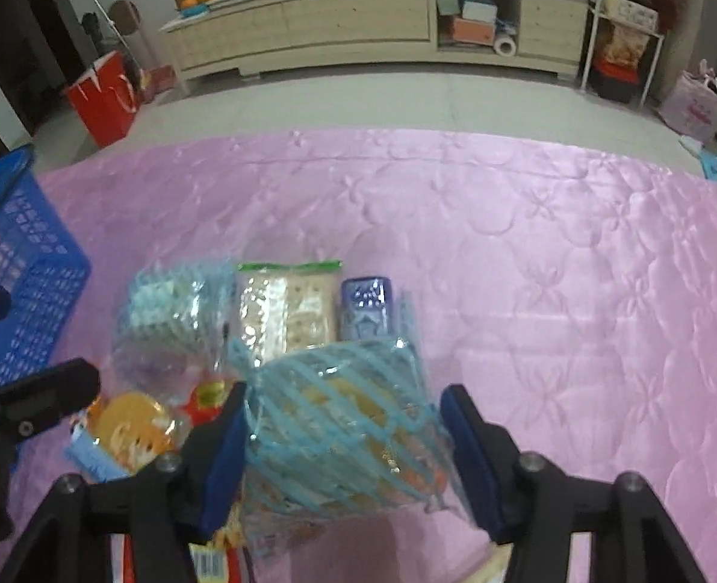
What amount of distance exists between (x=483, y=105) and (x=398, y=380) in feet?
4.118

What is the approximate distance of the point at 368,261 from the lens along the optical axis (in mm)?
251

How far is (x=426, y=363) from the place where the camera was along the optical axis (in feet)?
0.683

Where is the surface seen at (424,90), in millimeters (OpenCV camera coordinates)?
(238, -719, 1164)

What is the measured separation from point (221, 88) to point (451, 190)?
1.552 m

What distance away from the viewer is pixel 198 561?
13.7 centimetres

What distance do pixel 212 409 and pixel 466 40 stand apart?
1.476 meters

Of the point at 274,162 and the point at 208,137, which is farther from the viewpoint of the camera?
the point at 208,137

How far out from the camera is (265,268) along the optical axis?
24.5cm

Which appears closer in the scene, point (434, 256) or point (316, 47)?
point (434, 256)

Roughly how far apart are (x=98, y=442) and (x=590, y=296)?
321mm

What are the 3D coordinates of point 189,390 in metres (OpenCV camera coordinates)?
(-0.097, 0.057, 0.190)

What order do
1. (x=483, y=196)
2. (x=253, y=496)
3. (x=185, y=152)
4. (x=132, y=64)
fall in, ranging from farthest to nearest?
(x=132, y=64) → (x=185, y=152) → (x=483, y=196) → (x=253, y=496)

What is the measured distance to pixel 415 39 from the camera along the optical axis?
115.6cm

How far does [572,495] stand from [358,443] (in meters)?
0.057

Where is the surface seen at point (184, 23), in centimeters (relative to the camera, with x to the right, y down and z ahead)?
(-71.5, -111.8, 110.5)

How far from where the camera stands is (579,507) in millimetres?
61

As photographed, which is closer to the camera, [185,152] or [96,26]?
[185,152]

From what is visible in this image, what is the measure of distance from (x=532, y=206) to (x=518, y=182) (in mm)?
28

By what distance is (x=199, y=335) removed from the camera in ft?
0.654

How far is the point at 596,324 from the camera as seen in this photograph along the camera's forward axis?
204 millimetres

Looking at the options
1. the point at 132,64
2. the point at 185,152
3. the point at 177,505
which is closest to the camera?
the point at 177,505

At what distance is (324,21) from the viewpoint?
3.687 feet
